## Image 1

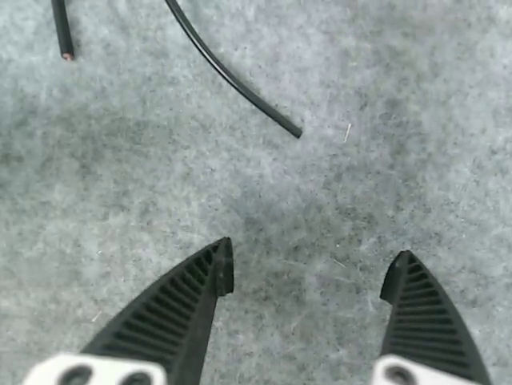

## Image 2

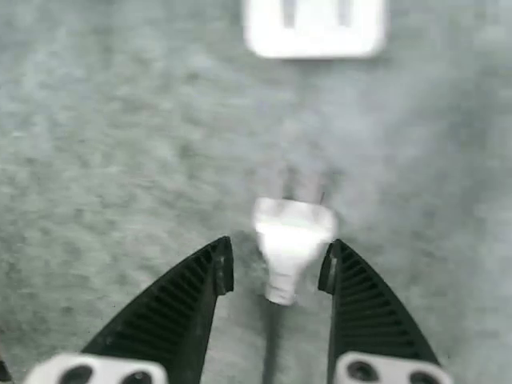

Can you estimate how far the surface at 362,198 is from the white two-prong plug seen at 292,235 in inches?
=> 1 inch.
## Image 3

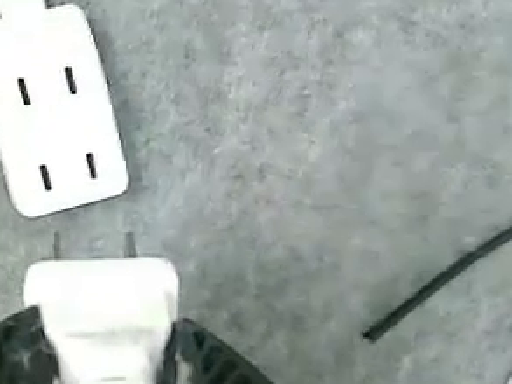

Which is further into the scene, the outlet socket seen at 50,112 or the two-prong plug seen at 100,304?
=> The outlet socket.
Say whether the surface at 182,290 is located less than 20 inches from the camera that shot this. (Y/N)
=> Y.
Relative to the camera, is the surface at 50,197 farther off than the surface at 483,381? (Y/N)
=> N.
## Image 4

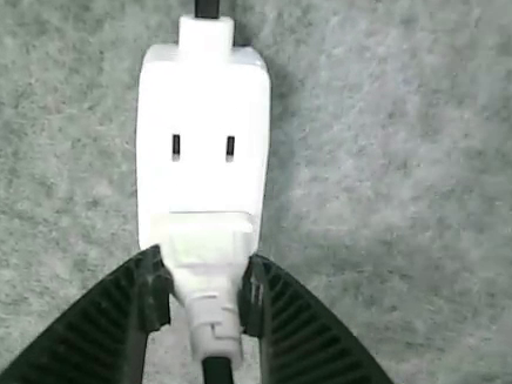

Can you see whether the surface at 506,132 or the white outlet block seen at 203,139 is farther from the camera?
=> The surface at 506,132.
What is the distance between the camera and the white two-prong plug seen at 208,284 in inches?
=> 5 inches.
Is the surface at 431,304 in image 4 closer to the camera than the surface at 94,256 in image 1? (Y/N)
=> N.
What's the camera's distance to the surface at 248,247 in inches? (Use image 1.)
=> 5 inches.
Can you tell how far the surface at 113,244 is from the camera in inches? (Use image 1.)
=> 5 inches.
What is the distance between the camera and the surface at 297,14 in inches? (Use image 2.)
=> 3 inches.
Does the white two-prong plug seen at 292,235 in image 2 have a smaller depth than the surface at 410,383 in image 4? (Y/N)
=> Y.
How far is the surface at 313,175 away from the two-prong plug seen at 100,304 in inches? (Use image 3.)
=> 5 inches.
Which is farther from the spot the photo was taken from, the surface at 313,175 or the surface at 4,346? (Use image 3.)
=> The surface at 313,175.
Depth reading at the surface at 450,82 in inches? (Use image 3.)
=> 10 inches.
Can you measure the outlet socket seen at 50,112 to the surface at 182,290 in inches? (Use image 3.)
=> 3 inches.
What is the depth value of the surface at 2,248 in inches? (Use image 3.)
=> 8 inches.
